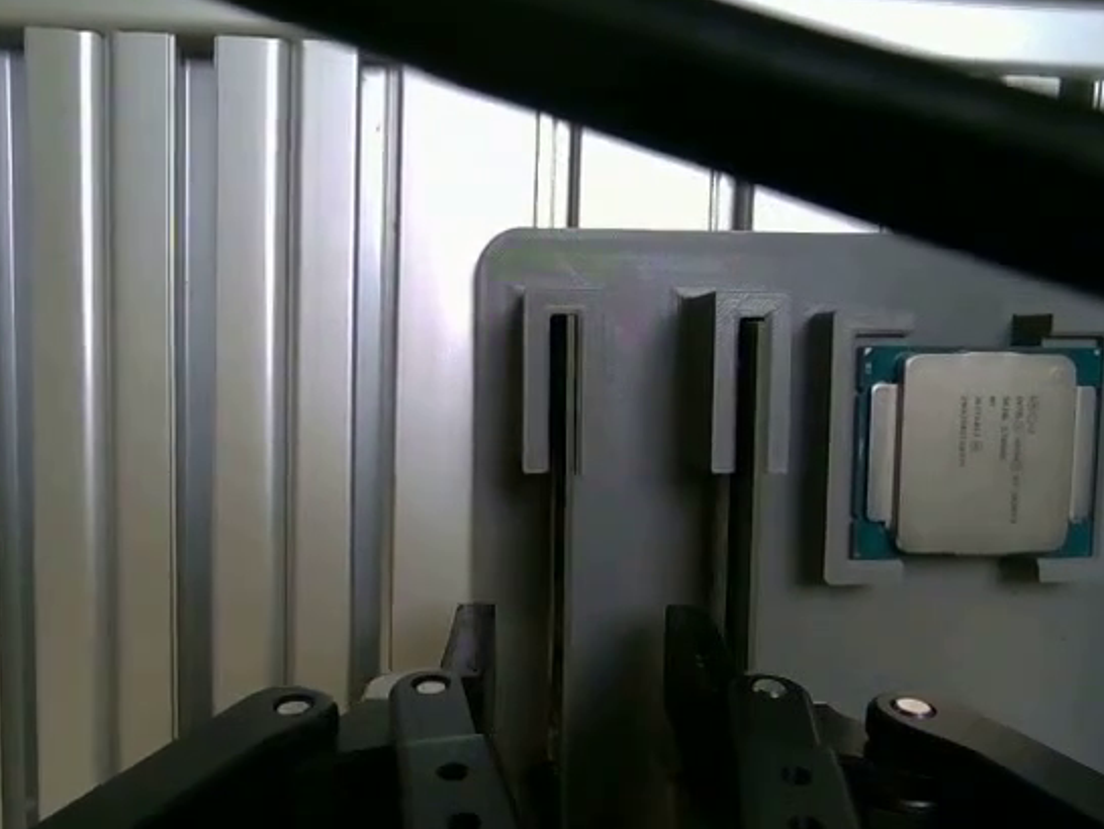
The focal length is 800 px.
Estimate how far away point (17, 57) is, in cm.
17.6
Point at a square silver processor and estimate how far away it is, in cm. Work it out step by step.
Pixel: (987, 419)
Opposite edges: (981, 556), (990, 351)
Span in the image = √((990 - 981)² + (556 - 351)²) = 205 px
Physical span ≈ 4.3 cm
Distance from the camera = focal length × physical span / span in the image = 800 × 4.3 / 205 = 16.8 cm
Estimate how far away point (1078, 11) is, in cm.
18.4
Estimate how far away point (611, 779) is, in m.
0.18
